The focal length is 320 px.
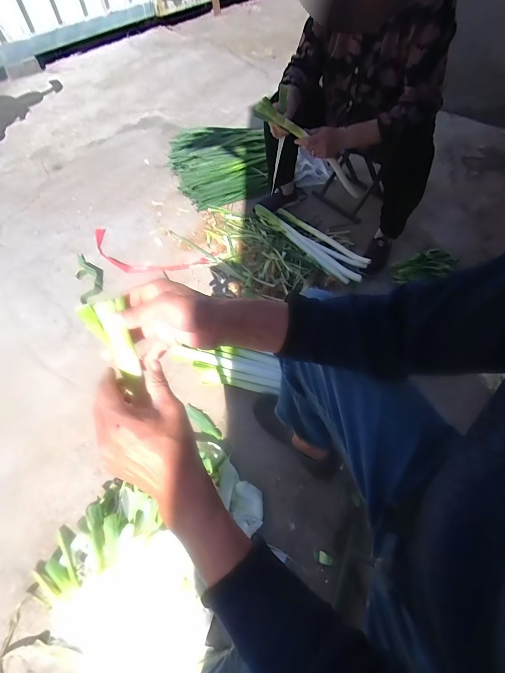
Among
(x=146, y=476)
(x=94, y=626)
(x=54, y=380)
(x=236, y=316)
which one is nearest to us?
(x=146, y=476)

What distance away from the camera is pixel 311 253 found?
1241mm

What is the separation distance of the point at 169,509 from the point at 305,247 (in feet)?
3.709

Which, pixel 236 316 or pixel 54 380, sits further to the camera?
pixel 54 380

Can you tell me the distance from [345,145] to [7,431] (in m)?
1.282

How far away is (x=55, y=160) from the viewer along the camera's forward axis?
1622mm

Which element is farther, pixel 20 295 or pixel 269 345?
pixel 20 295

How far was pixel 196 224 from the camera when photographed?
137.9 cm

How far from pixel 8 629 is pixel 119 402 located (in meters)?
0.772

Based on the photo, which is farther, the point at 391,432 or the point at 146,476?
the point at 391,432

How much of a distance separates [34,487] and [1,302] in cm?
69.4

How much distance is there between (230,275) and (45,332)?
2.222 feet

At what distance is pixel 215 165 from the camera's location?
1.489m

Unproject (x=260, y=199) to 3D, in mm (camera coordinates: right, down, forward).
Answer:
(35, -616, 1427)

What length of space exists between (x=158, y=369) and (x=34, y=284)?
1123mm

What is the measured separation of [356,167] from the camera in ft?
4.950

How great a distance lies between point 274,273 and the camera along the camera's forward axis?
118.2 cm

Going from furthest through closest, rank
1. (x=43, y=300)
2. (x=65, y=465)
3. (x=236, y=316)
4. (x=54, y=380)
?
1. (x=43, y=300)
2. (x=54, y=380)
3. (x=65, y=465)
4. (x=236, y=316)

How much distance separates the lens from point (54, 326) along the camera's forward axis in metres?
1.091

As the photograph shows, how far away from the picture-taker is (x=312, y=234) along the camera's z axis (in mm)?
1316

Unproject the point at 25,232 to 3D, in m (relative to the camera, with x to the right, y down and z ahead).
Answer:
(-0.958, -0.438, 1.338)

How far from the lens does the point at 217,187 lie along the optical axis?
1477mm

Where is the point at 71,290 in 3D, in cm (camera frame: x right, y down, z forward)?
(-66.4, -16.9, 116.3)
